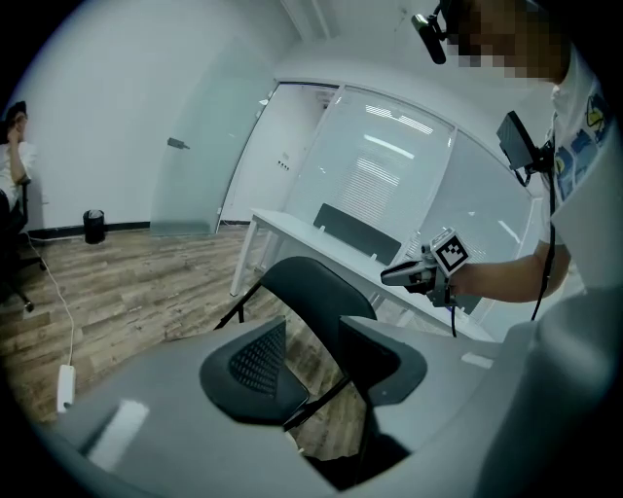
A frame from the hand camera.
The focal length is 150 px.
> Pick the nearer of the spot at (317, 373) and the spot at (272, 190). Tell me briefly.
Going with the spot at (317, 373).
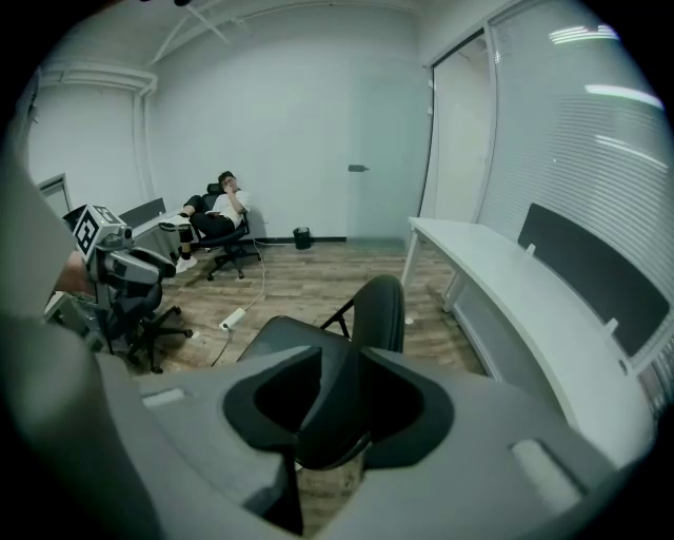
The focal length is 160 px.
> Pick the nearer of the spot at (261, 175) and the spot at (274, 369). Tell me briefly.
Going with the spot at (274, 369).
